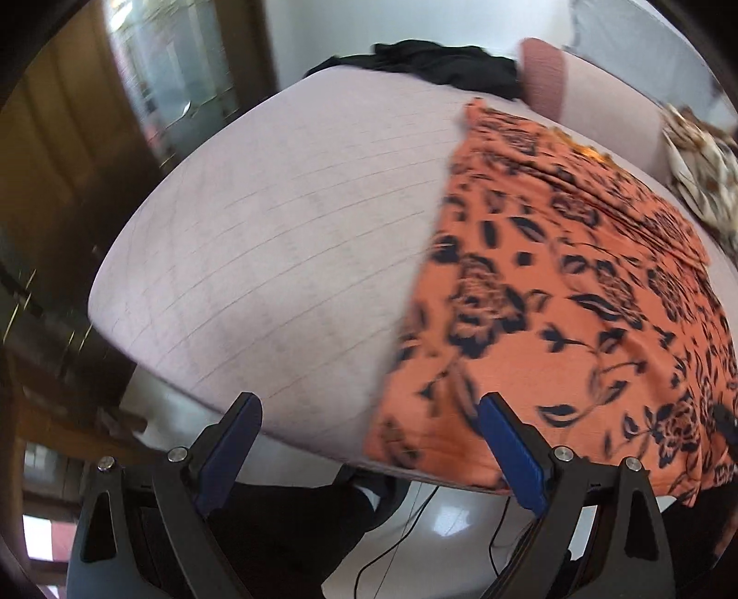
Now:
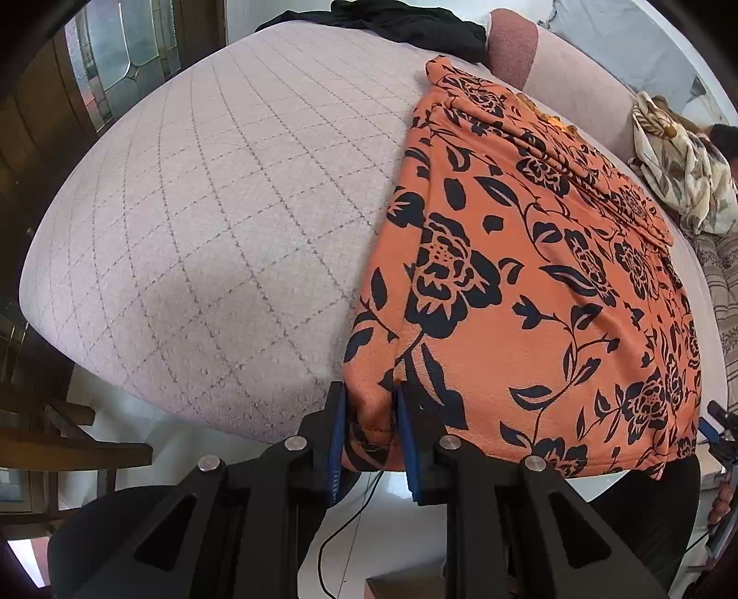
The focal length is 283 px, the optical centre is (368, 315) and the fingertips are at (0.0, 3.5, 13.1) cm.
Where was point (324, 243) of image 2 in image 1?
[377, 279]
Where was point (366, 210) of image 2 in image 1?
[412, 252]
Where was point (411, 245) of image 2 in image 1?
[449, 281]
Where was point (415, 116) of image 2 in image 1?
[454, 162]
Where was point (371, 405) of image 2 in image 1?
[411, 413]
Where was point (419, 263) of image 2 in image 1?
[456, 295]
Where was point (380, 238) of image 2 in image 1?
[423, 275]
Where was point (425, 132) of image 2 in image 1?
[463, 178]
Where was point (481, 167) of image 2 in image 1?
[514, 207]
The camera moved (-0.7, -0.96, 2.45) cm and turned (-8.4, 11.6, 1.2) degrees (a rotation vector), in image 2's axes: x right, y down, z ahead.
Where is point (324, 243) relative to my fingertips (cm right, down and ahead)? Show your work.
In image 1: (377, 279)
Lens distortion: small
Corrected for the turn = (377, 279) rotated by (8.4, -11.6, -1.2) degrees = (317, 235)
Parallax in y = 235 - 243 = -8 px, too small to triangulate
Estimated depth ≈ 14.1 cm
Right of the camera ≈ -2.3 cm
Down from the camera ≈ -3.7 cm
From the fingertips = (right, down, depth) - fingertips = (-2.3, -3.7, 14.1) - (0.0, 3.5, 13.1) = (-2.3, -7.2, 1.0) cm
Is that point where the fingertips would close? no
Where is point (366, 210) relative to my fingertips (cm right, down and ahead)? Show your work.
In image 1: (412, 252)
Lens distortion: too large to triangulate
Estimated depth ≈ 15.4 cm
Right of the camera ≈ -0.2 cm
Down from the camera ≈ -6.0 cm
From the fingertips = (right, down, depth) - fingertips = (-0.2, -6.0, 15.4) - (0.0, 3.5, 13.1) = (-0.2, -9.5, 2.3) cm
Is that point where the fingertips would close? no
